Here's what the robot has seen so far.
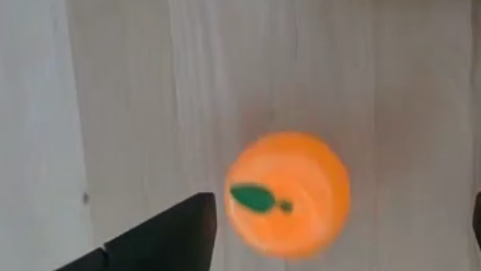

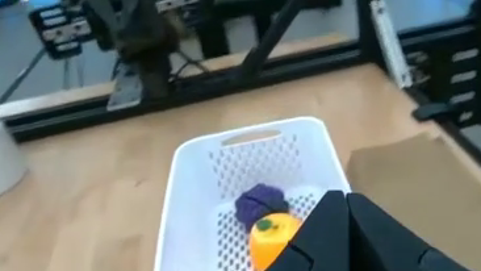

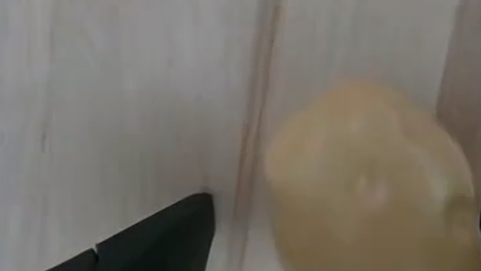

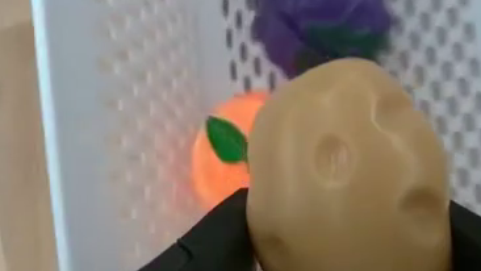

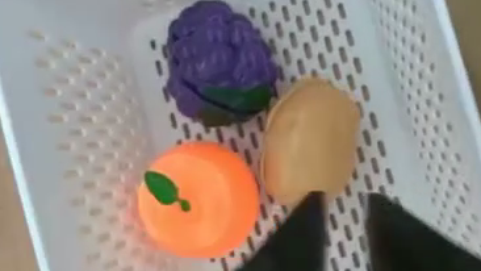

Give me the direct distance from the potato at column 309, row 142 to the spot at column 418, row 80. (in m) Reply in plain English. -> The actual distance between the potato at column 309, row 142 and the spot at column 418, row 80 is close to 0.049 m.
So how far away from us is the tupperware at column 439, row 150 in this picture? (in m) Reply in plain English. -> Relative to the camera, the tupperware at column 439, row 150 sits at a depth of 0.146 m.
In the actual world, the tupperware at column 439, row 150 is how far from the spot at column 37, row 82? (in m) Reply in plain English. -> The estimated distance from the spot at column 37, row 82 to the tupperware at column 439, row 150 is 0.152 m.
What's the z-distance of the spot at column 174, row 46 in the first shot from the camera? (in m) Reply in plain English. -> The image puts the spot at column 174, row 46 in the first shot at a depth of 0.207 m.
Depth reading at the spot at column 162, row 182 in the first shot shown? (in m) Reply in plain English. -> The estimated depth of the spot at column 162, row 182 in the first shot shown from the camera is 0.216 m.
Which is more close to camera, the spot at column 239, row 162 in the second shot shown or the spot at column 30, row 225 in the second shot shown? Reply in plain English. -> Of the spot at column 239, row 162 in the second shot shown and the spot at column 30, row 225 in the second shot shown, nearest the camera position is the spot at column 239, row 162 in the second shot shown.
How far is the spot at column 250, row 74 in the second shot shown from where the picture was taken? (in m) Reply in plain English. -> The spot at column 250, row 74 in the second shot shown is at a depth of 0.737 m.
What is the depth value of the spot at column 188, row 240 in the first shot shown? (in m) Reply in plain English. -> Seen from the camera, the spot at column 188, row 240 in the first shot shown lies at a depth of 0.090 m.
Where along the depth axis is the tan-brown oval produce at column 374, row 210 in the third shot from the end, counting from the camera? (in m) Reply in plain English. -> Measured from the camera, the tan-brown oval produce at column 374, row 210 in the third shot from the end is 0.085 m away.
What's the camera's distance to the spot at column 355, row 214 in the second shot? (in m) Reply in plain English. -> The spot at column 355, row 214 in the second shot sits 0.088 m from the camera.
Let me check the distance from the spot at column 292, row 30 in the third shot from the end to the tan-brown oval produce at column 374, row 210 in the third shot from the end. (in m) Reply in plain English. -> The real-world distance between the spot at column 292, row 30 in the third shot from the end and the tan-brown oval produce at column 374, row 210 in the third shot from the end is approximately 0.046 m.
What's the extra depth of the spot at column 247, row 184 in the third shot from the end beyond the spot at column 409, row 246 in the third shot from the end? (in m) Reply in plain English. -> The difference in camera distance, the spot at column 247, row 184 in the third shot from the end minus the spot at column 409, row 246 in the third shot from the end, is 0.026 m.
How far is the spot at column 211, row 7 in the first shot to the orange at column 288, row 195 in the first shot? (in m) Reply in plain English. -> Measured in 3D, the distance from the spot at column 211, row 7 in the first shot to the orange at column 288, row 195 in the first shot is 0.097 m.
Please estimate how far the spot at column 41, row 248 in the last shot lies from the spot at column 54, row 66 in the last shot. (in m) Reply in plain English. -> distance from the spot at column 41, row 248 in the last shot to the spot at column 54, row 66 in the last shot is roughly 0.072 m
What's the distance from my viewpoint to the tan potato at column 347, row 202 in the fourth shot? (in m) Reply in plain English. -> The camera is separated from the tan potato at column 347, row 202 in the fourth shot by 0.075 m.
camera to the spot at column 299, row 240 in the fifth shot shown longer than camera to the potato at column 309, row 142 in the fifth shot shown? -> no
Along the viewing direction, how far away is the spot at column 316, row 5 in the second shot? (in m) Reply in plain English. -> The image puts the spot at column 316, row 5 in the second shot at a depth of 0.980 m.
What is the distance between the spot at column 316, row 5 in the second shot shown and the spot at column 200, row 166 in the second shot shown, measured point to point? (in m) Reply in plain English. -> The straight-line distance between the spot at column 316, row 5 in the second shot shown and the spot at column 200, row 166 in the second shot shown is 0.663 m.
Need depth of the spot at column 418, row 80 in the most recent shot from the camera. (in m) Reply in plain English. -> As far as I can tell, the spot at column 418, row 80 in the most recent shot is 0.148 m from the camera.
